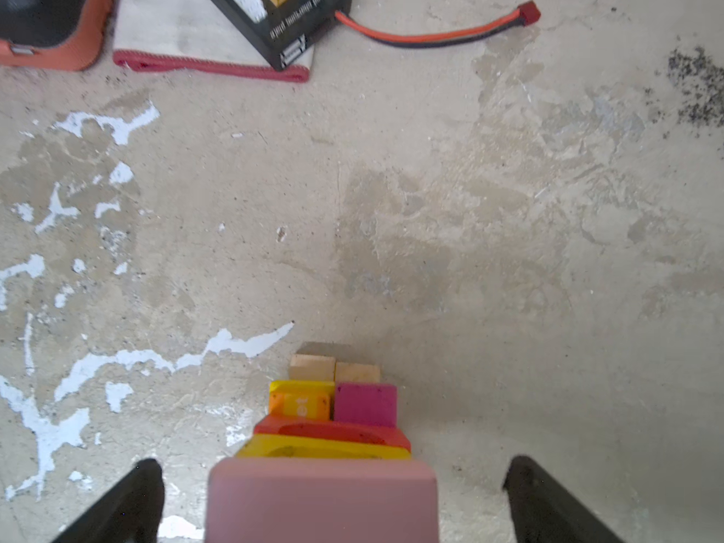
Estimate, in the real 3D scene, the distance from the surface at [295, 133] to the surface at [612, 502]. Report lengths in centimetres.
Answer: ~27.2 cm.
At what distance from the camera does the surface at [617, 220] appear? Report lengths in centimetres.
Answer: ~24.6 cm.
Do you think the surface at [612, 502] or the surface at [429, 12] is closer to the camera?
Answer: The surface at [612, 502].
How far is the surface at [343, 347] from the surface at [305, 82]? Report lengths in centimetres.
Answer: ~16.6 cm.
Give me the range from the camera to the surface at [343, 347]. Report lengths in centimetres.
Answer: ~21.8 cm.
